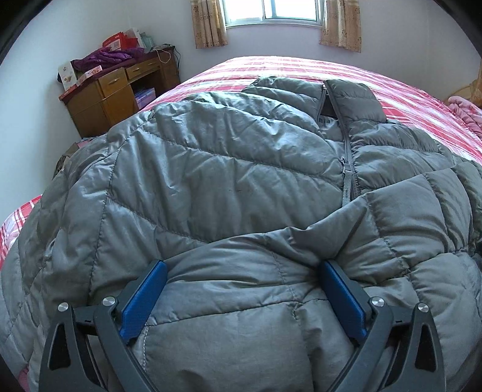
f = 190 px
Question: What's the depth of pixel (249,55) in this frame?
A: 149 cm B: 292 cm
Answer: A

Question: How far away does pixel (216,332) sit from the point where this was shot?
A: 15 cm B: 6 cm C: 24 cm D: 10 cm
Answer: B

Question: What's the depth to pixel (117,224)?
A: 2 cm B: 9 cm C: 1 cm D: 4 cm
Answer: B

